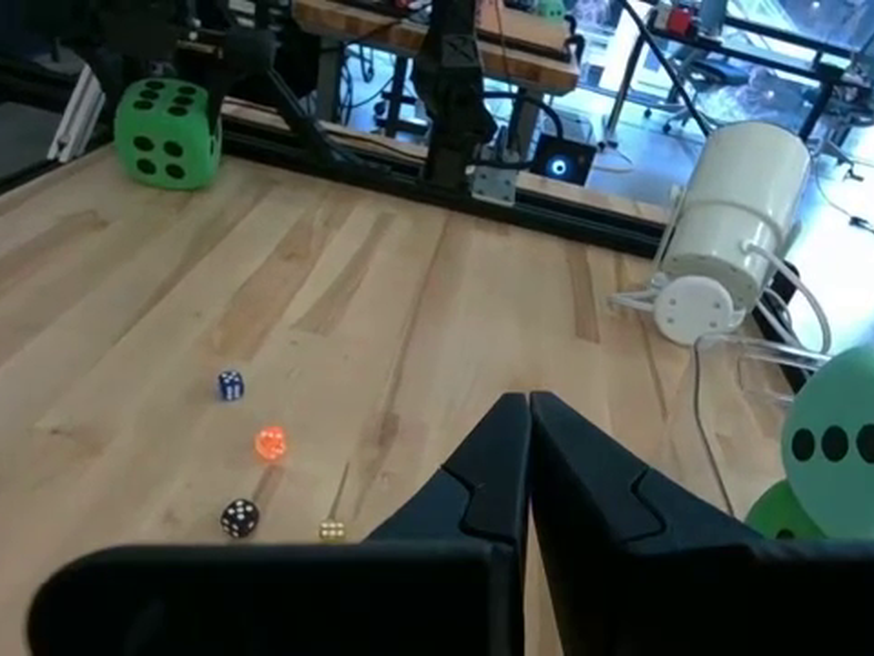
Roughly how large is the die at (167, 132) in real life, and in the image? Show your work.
Real size ≈ 10.4 cm
Edge pixels: (167, 77), (167, 188)
Size in pixels = 188 − 77 = 111 px
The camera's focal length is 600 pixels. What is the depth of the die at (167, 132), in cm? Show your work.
Distance from the camera = focal length × real size / size in pixels = 600 × 10.4 / 111 = 56.2 cm
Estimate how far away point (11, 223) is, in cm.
47.6
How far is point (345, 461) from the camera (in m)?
0.360
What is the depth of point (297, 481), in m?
0.340
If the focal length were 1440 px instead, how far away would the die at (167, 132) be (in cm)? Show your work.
Distance from the camera = focal length × real size / size in pixels = 1440 × 10.4 / 111 = 134.9 cm
